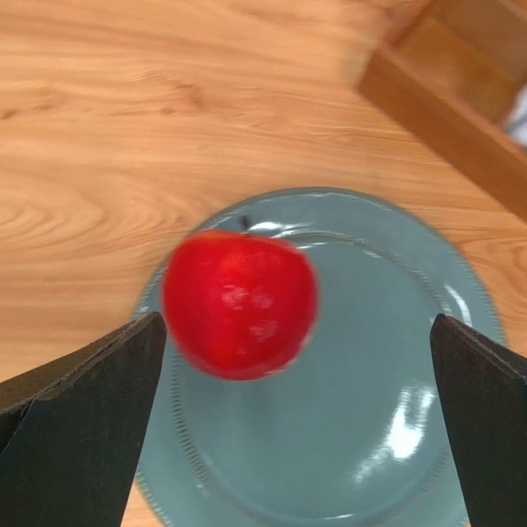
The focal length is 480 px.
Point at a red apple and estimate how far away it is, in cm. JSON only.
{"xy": [239, 279], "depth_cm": 20.7}
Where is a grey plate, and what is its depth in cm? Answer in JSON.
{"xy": [308, 447], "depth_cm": 26.4}
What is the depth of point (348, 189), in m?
0.290
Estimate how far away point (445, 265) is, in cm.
28.7
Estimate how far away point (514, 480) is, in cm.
9.2
